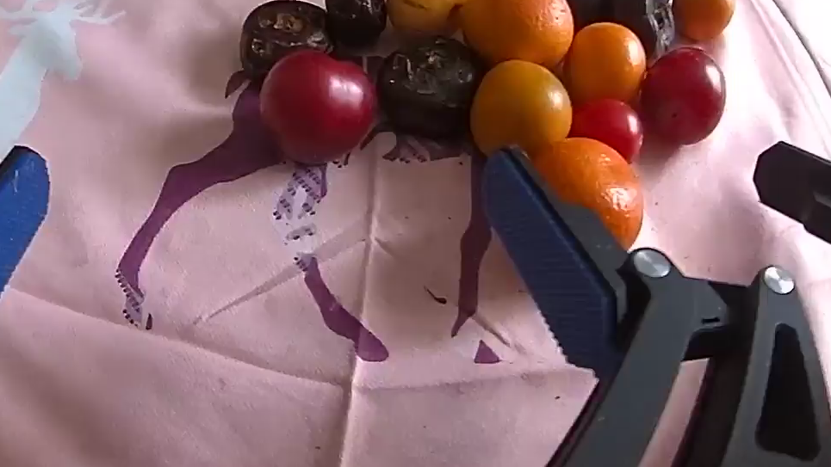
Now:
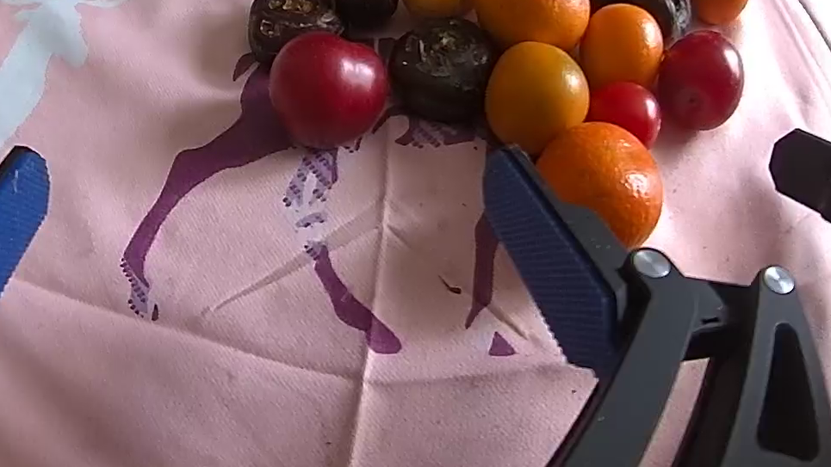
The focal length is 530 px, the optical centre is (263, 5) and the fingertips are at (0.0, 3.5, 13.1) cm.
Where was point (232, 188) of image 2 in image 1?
[223, 202]
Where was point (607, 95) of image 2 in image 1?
[590, 112]
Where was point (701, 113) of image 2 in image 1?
[684, 127]
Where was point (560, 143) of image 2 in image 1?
[543, 157]
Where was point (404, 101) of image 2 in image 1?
[391, 117]
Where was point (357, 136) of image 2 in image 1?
[346, 151]
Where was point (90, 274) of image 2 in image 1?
[85, 285]
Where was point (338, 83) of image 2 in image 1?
[327, 100]
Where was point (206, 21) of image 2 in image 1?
[198, 38]
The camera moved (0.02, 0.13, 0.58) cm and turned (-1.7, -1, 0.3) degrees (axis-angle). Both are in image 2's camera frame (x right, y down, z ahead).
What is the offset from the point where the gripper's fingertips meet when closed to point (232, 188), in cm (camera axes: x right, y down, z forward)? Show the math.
Match in image 1: (223, 202)
Lens distortion: small
Corrected for the turn = (223, 202) rotated by (1.7, 1, -0.3) degrees = (234, 184)
Shift in y = 184 - 188 = -4 px, too small to triangulate
Depth: about 18.1 cm
Right of the camera: about -1.1 cm
Down from the camera: about 6.5 cm
From the fingertips = (right, down, depth) - fingertips = (-1.1, 6.5, 18.1) - (0.0, 3.5, 13.1) = (-1.1, 3.0, 5.0) cm
Between the fingers? no
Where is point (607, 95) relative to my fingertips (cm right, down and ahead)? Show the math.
Match in image 1: (590, 112)
Lens distortion: too large to triangulate
Depth: about 15.7 cm
Right of the camera: about 12.2 cm
Down from the camera: about 3.2 cm
From the fingertips = (right, down, depth) - fingertips = (12.2, 3.2, 15.7) - (0.0, 3.5, 13.1) = (12.2, -0.3, 2.6) cm
Between the fingers? no
